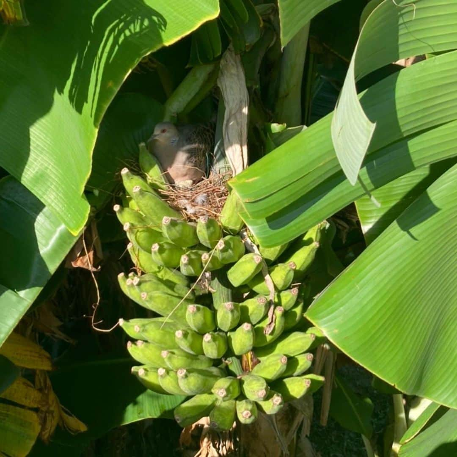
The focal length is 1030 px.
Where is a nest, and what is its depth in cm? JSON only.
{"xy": [199, 197], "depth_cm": 236.8}
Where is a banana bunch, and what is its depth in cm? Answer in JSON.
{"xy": [218, 312], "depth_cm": 230.3}
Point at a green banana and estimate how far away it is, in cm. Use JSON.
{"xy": [287, 345], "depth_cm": 236.4}
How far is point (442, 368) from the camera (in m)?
2.351
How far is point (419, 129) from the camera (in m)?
2.133
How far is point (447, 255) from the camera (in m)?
2.259
